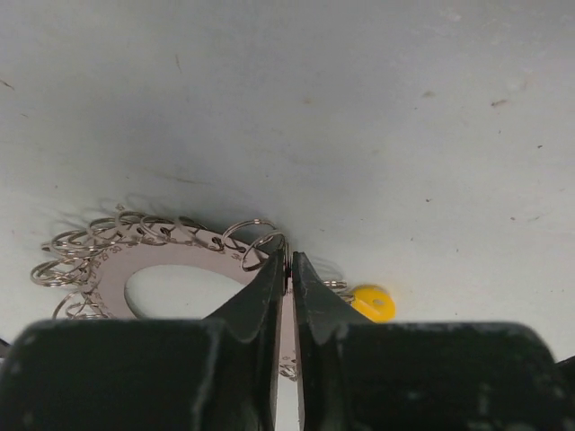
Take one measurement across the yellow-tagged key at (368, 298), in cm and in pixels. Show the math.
Physical size ≈ 2.3 cm
Edge pixels: (354, 289), (393, 316)
Size in the image = sqrt((393 - 354)^2 + (316 - 289)^2) = 47 px
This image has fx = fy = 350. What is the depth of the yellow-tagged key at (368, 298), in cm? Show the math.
Distance from the camera = focal length * physical size / size in the image = 350 * 2.3 / 47 = 17.1 cm
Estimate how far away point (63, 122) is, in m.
0.12
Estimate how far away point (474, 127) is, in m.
0.11
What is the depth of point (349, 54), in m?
0.10
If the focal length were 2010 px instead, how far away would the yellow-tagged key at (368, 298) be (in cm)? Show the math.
Distance from the camera = focal length * physical size / size in the image = 2010 * 2.3 / 47 = 98.4 cm
